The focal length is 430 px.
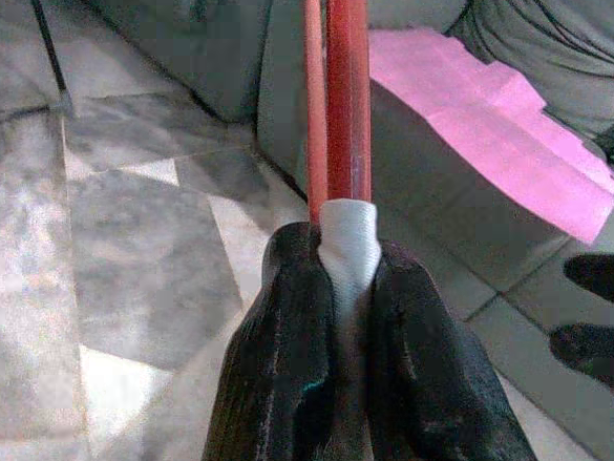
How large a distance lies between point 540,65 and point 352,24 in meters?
1.112

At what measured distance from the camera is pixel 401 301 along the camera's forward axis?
66 millimetres

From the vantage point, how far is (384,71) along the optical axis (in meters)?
0.749

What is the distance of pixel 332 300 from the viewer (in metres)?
0.071

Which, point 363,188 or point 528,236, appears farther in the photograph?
point 528,236

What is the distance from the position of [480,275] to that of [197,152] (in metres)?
0.763

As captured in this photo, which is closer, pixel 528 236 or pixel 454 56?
pixel 528 236

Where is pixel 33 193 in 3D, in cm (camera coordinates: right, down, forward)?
(-58.3, -7.8, 89.6)

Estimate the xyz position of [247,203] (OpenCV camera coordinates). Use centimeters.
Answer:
(-15.0, -6.9, 106.2)

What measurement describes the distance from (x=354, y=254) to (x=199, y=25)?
3.798 feet

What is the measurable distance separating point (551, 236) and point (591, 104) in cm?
53.5

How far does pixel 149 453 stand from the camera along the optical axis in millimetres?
665

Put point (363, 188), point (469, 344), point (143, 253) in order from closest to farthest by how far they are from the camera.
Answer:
point (469, 344)
point (363, 188)
point (143, 253)

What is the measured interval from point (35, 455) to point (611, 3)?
1.381m

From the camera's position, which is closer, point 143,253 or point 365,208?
point 365,208

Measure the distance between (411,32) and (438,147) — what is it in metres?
0.380

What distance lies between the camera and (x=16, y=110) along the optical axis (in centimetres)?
101.0

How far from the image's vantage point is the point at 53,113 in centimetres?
106.5

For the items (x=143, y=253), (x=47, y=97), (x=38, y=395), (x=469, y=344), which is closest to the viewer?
(x=469, y=344)

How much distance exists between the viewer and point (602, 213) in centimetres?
67.8

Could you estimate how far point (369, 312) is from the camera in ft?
0.244

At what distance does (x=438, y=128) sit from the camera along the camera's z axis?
0.692 metres

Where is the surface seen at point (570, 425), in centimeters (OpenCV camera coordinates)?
(53.7, 39.8, 85.6)
